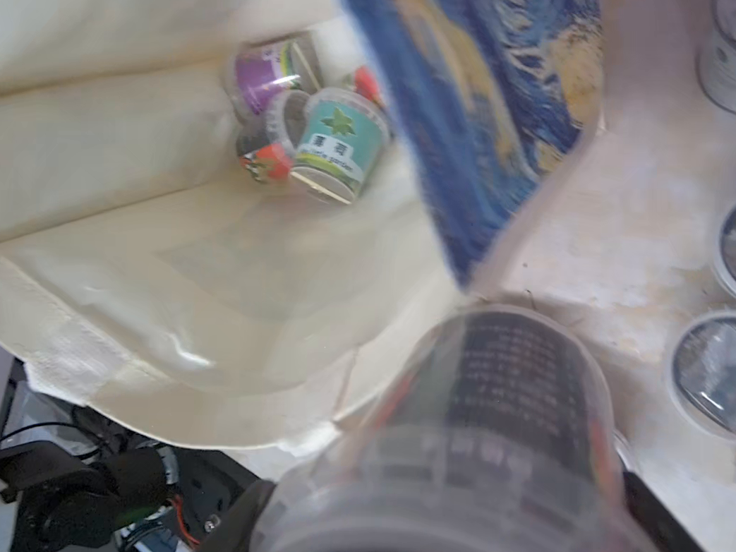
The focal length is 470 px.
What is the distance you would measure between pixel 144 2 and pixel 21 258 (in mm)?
152

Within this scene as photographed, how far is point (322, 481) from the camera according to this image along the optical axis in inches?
3.00

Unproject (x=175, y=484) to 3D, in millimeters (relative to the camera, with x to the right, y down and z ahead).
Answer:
(-183, 190, 529)

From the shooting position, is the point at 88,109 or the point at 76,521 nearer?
the point at 88,109

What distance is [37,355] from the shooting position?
281 mm

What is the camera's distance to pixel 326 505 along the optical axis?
73 millimetres

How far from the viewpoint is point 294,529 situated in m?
0.074

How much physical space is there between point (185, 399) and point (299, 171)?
0.174 metres

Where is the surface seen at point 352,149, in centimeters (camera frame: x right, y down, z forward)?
(-0.9, -9.3, 37.1)

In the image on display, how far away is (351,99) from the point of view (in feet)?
1.221

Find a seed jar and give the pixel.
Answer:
[470,472]

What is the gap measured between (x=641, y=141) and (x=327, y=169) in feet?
0.781

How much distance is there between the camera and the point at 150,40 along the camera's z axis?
1.087 ft

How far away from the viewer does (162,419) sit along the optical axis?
0.917 ft

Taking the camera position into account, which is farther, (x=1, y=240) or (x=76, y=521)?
(x=76, y=521)

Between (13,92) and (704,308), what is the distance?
0.447m

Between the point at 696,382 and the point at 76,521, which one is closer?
the point at 696,382

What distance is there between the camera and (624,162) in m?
0.322
